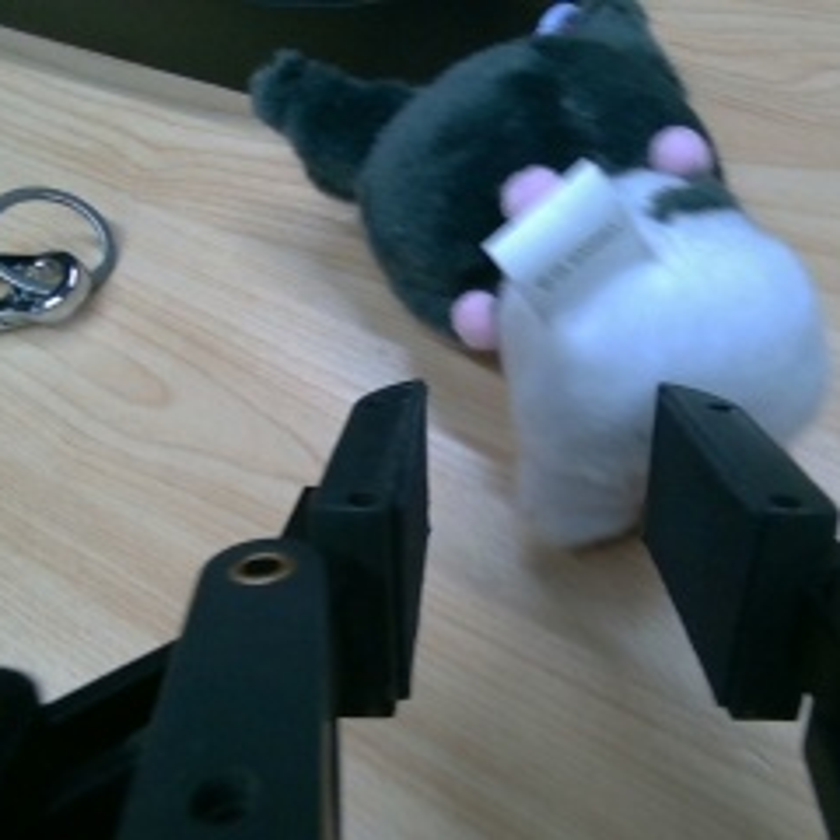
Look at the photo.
The small white label width, in millimetres? Maybe 17 mm.
Given the small white label and the shiny metal key clip at <50, 285>, return the one farther from the camera. I'd go with the shiny metal key clip.
